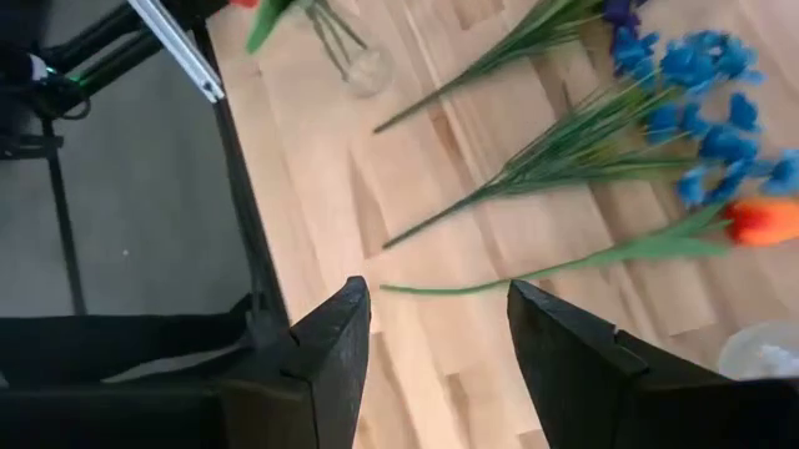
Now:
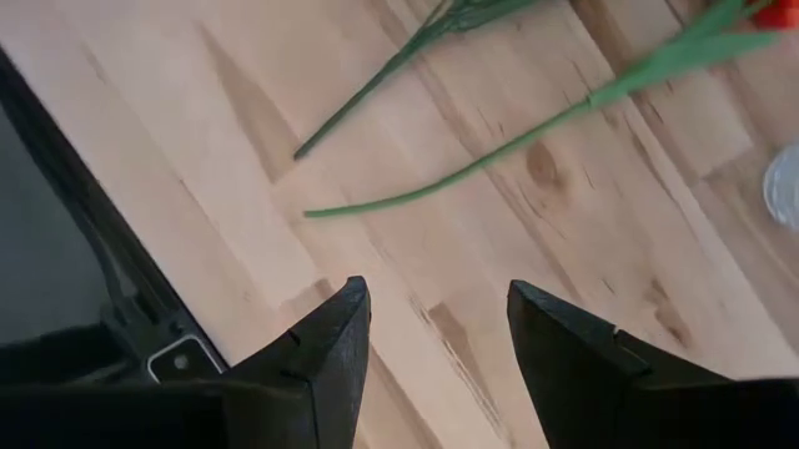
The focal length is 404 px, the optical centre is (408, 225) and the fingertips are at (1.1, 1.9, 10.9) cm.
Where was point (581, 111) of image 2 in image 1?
[585, 264]
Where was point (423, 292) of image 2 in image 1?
[444, 362]
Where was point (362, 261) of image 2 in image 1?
[409, 329]
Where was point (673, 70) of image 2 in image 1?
[653, 254]
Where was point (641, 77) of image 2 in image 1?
[632, 252]
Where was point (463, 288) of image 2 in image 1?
[473, 368]
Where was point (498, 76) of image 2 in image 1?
[529, 227]
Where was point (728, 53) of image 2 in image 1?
[698, 252]
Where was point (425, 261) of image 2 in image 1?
[451, 340]
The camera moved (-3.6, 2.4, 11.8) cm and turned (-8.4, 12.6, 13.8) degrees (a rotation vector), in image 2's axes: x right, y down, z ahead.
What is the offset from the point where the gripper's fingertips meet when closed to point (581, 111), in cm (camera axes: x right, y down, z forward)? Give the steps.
Same point in image 1: (585, 264)
Lens distortion: small
Without the rotation = (585, 264) rotated by (8.4, -12.6, -13.8) degrees = (485, 174)
Shift in x = 485 - 581 = -96 px
Pixels from centre = 485 - 408 = 77 px
Depth = (focal length · move right - pixels from centre · move ahead) / shift = (404 · (-3.6) - 77 · 11.8) / (-96) = (-1454.4 - 908.6) / (-96) = -2363 / (-96) = 24.6 cm
Right of the camera = (x - centre x) · depth / focal length = (581 - 408) · 24.6 / 404 = 10.5 cm
Down from the camera = (y - centre y) · depth / focal length = (111 - 225) · 24.6 / 404 = -6.9 cm
Offset = (right, down, depth) - fingertips = (10.5, -6.9, 24.6) - (1.1, 1.9, 10.9) = (9.4, -8.8, 13.7) cm
Would closing now pinch that exact spot? no
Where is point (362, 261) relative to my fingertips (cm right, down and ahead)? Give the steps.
Same point in image 1: (409, 329)
Lens distortion: small
Without the rotation = (409, 329) rotated by (8.4, -12.6, -13.8) degrees = (338, 277)
Shift in x = 338 - 362 = -24 px
Pixels from centre = 338 - 408 = -70 px
Depth = (focal length · move right - pixels from centre · move ahead) / shift = (404 · (-3.6) - (-70) · 11.8) / (-24) = (-1454.4 - (-826)) / (-24) = -628.4 / (-24) = 26.2 cm
Right of the camera = (x - centre x) · depth / focal length = (362 - 408) · 26.2 / 404 = -3.0 cm
Down from the camera = (y - centre y) · depth / focal length = (261 - 225) · 26.2 / 404 = 2.3 cm
Offset = (right, down, depth) - fingertips = (-3.0, 2.3, 26.2) - (1.1, 1.9, 10.9) = (-4.1, 0.4, 15.3) cm
Would closing now pinch that exact spot? no
